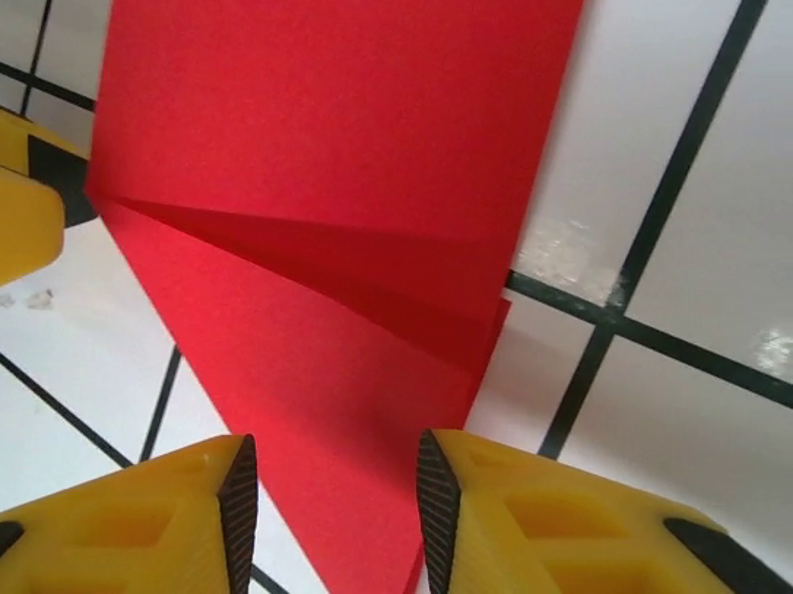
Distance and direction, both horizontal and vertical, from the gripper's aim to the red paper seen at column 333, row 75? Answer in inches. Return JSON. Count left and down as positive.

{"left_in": 0.0, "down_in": -1.9}

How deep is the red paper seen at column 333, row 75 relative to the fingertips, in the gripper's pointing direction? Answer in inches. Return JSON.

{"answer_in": 2.7}

